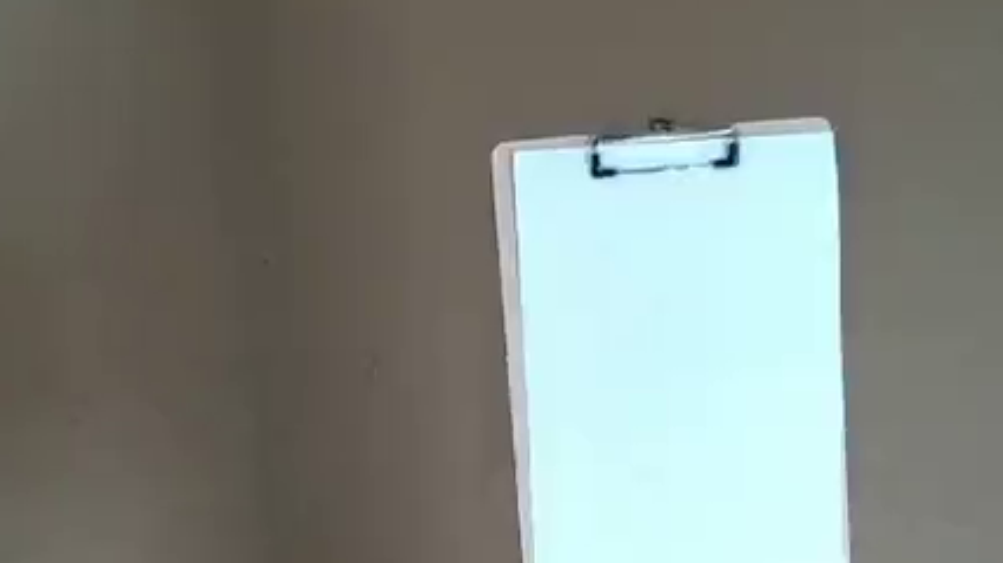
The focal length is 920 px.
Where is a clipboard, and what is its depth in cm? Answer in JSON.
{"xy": [667, 253], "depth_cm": 60.3}
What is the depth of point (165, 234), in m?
0.60
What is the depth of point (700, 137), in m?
0.59
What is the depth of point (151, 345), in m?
0.61
